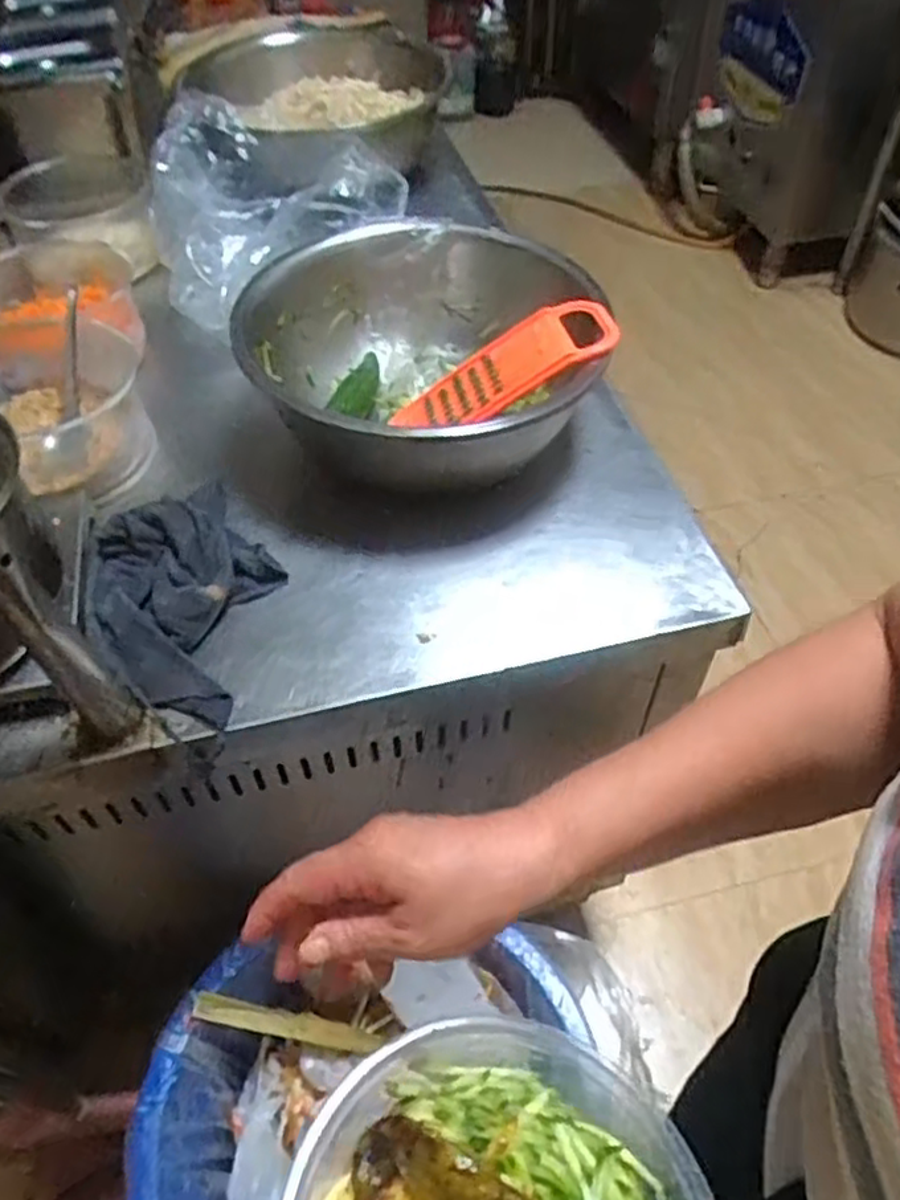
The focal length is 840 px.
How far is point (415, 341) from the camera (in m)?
0.734
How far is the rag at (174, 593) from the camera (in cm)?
68.0
